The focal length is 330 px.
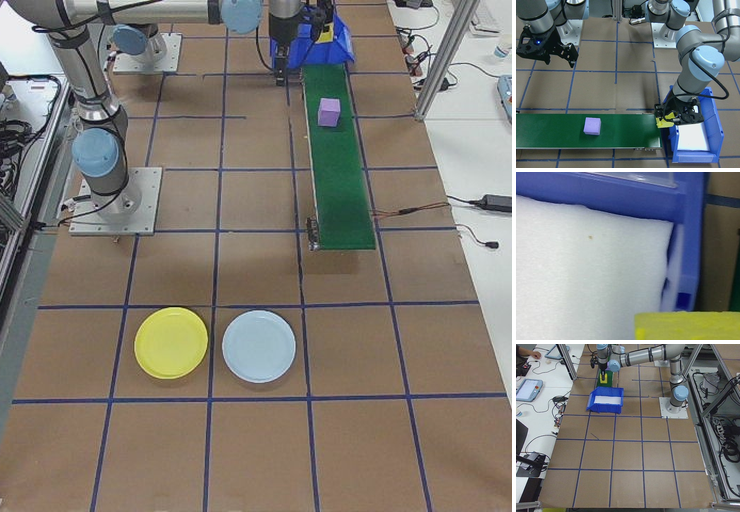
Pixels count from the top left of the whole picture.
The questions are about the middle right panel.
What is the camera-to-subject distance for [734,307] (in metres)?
0.27

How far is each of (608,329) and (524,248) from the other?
0.11 metres

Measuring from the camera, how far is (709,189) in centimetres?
33.5

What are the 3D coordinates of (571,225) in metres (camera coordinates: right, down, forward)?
(-0.052, -0.029, 0.318)

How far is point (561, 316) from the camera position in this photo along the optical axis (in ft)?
1.04

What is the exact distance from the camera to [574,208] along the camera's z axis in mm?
318

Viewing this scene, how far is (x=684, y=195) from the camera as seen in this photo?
27.1cm

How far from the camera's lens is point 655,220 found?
312 millimetres

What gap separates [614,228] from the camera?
1.033 feet

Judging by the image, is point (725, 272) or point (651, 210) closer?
point (651, 210)

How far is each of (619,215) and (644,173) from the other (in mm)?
49

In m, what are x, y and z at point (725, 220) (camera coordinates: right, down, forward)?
(0.102, -0.038, 0.334)

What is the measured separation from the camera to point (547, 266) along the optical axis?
0.32m

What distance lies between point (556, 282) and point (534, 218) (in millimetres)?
63

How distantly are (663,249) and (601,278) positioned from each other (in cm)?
6.5

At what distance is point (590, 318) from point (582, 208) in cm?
10.4

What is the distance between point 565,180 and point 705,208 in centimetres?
14.2

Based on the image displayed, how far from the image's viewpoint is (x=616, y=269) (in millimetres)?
314

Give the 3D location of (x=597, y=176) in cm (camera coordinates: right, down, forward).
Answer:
(-2.5, -6.7, 28.1)
